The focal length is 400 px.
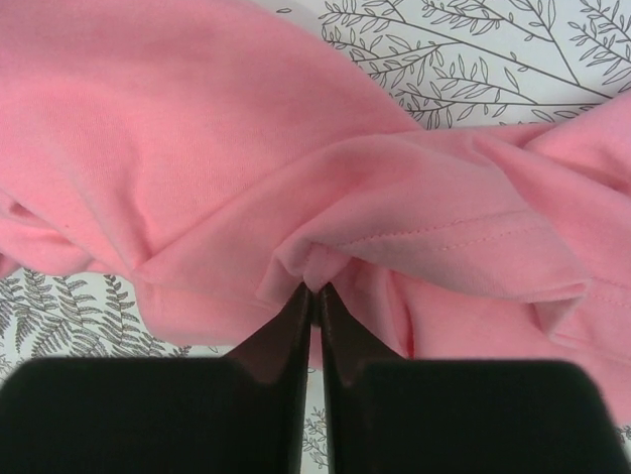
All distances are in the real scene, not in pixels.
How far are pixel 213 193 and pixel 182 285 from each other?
37 mm

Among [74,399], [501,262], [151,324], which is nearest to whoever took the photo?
[74,399]

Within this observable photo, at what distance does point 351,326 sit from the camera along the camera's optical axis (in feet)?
0.323

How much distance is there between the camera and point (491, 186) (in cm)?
11.2

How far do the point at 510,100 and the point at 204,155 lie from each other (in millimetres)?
117

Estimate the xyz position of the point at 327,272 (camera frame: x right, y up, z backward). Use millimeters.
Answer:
(4, -12, -137)

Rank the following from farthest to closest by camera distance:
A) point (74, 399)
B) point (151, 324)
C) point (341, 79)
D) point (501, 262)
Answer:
point (151, 324)
point (341, 79)
point (501, 262)
point (74, 399)

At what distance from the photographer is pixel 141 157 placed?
0.511 ft

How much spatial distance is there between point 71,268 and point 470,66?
0.184 m

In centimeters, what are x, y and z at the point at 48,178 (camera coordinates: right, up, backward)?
(-10.4, 2.3, -15.4)

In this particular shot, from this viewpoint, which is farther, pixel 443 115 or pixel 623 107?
pixel 443 115

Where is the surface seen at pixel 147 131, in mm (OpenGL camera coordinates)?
(-65, 41, -153)

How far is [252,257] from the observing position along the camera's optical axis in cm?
14.7

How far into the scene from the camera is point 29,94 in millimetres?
148

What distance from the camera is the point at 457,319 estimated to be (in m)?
0.142

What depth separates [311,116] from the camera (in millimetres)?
143

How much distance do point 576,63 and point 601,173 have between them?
0.137ft

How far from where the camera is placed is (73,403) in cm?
3.1

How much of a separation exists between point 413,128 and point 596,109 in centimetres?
5.9

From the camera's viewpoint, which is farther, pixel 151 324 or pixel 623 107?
pixel 151 324

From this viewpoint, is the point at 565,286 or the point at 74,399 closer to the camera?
the point at 74,399

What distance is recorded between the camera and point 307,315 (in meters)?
0.117

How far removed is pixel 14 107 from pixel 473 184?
0.544 ft
